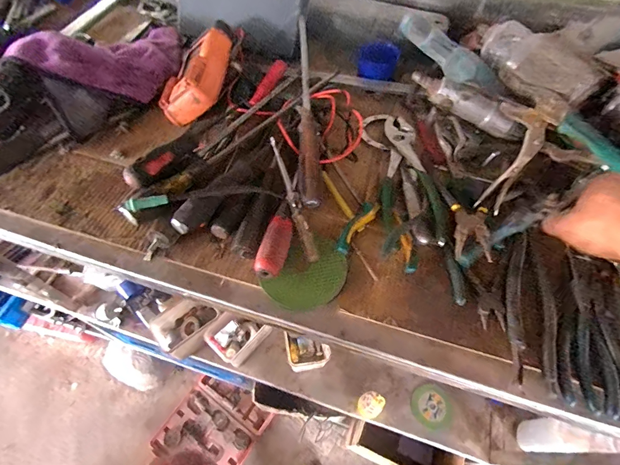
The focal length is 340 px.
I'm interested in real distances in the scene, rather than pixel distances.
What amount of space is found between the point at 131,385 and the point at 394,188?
4.427 feet

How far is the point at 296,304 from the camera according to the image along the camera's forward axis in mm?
370

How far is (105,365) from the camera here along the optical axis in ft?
4.382

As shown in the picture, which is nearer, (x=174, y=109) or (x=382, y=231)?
(x=382, y=231)

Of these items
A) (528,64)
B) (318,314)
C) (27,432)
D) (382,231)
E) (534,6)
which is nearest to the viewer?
(318,314)

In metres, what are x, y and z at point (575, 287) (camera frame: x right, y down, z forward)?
(0.283, 0.059, 0.358)

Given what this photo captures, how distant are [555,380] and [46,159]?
26.23 inches

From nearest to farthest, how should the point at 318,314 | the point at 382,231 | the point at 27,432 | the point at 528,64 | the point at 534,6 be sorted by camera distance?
1. the point at 318,314
2. the point at 382,231
3. the point at 528,64
4. the point at 534,6
5. the point at 27,432

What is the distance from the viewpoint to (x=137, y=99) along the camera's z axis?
0.517m

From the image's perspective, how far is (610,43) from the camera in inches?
17.71

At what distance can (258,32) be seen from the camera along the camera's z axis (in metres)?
0.586

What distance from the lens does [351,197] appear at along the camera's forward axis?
1.476ft

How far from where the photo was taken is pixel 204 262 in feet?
1.284

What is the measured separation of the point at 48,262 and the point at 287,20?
39.41 inches

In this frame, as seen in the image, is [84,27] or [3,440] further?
[3,440]

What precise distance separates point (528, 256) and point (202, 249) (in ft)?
1.229

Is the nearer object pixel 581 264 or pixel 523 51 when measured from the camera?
pixel 581 264

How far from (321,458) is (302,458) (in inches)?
2.81

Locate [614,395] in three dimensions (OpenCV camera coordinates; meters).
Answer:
(0.280, 0.150, 0.309)

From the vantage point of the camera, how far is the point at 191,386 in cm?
128.8

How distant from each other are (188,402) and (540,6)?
1487mm

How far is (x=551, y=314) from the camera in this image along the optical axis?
0.347 m

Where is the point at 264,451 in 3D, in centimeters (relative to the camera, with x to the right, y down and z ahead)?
(-17.0, 81.8, 125.1)
